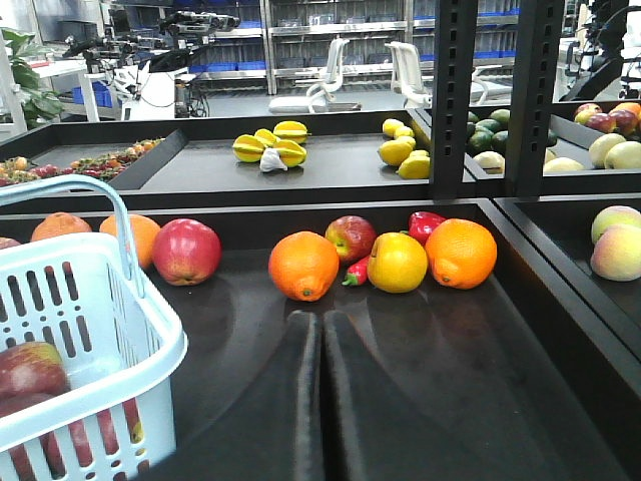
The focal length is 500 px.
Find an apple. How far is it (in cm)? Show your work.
Location: (187, 250)
Opposite edges: (152, 252), (220, 252)
Span in pixels = 220 - 152 = 68 px
Physical span ≈ 9.5 cm
Distance = focal length × physical span / span in pixels = 500 × 9.5 / 68 = 69.9 cm
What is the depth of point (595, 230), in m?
0.748
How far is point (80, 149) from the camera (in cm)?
152.8
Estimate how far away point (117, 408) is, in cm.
32.8
